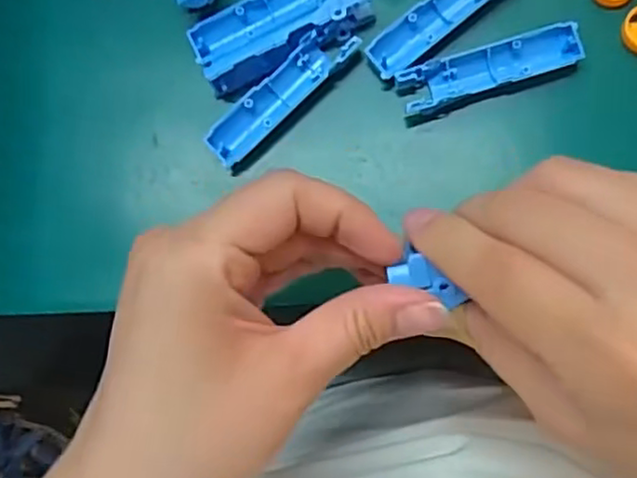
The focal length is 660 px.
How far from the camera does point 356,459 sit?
12.51 inches

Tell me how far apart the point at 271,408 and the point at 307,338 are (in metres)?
0.023

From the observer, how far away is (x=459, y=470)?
0.295m

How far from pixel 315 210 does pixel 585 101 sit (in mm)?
172

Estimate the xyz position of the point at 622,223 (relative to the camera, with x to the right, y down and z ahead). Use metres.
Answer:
(0.082, -0.004, 0.173)

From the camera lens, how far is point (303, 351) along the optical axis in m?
0.197

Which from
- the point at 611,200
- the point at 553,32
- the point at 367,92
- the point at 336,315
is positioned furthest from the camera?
the point at 367,92

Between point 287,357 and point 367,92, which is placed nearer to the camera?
point 287,357

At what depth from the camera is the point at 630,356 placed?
0.495ft

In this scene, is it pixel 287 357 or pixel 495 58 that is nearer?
pixel 287 357

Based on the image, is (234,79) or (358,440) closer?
(234,79)

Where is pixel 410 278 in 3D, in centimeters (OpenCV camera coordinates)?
(2.9, 1.3, 20.8)

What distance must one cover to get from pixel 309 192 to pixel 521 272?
0.067 metres

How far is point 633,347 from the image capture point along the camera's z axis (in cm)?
15.1

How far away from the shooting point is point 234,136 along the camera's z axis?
29.2cm

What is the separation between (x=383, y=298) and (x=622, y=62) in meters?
0.178

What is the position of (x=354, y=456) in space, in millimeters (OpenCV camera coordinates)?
(18, 107, 320)

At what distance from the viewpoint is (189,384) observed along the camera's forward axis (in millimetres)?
184

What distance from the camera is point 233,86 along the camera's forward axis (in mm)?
295

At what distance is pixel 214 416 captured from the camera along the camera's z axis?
0.183 m

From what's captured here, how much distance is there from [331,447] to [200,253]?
0.180 meters

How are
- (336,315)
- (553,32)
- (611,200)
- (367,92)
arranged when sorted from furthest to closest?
(367,92) → (553,32) → (336,315) → (611,200)
